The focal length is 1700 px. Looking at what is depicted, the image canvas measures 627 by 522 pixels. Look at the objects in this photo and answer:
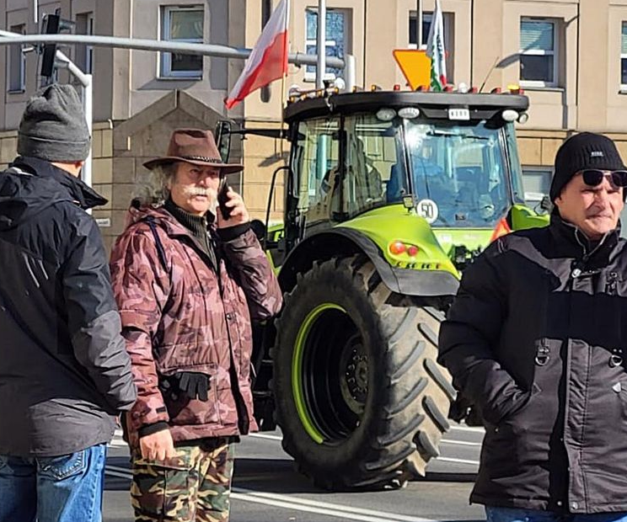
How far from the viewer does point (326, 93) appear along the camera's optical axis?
12665 mm

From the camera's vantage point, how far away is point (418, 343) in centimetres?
1115

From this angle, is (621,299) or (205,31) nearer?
(621,299)

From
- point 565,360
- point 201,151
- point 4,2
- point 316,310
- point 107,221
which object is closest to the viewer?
point 565,360

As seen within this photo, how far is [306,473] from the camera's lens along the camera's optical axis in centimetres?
1202

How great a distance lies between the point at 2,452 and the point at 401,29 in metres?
31.2

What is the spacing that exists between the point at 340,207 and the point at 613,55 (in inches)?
987

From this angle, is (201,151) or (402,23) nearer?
(201,151)

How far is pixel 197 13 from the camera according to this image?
3608cm

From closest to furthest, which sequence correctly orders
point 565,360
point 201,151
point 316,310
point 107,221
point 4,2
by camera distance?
1. point 565,360
2. point 201,151
3. point 316,310
4. point 107,221
5. point 4,2

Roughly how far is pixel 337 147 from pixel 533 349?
7.63 meters

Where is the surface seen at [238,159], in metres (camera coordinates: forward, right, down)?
(34.43, -1.51, -2.05)

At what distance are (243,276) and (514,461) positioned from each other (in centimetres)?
167

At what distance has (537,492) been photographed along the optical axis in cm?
501

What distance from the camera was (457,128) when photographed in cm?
1241

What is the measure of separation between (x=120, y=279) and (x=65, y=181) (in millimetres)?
495

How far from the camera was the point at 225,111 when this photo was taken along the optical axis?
115 feet

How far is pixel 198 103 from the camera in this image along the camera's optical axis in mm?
35480

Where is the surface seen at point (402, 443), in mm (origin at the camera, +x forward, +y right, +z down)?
(11116, 580, 1191)

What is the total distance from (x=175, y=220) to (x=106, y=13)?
31.0 m

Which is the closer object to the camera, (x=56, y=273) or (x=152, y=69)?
(x=56, y=273)

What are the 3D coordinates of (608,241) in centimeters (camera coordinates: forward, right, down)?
(516, 90, -6)

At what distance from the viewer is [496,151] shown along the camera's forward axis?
40.8ft
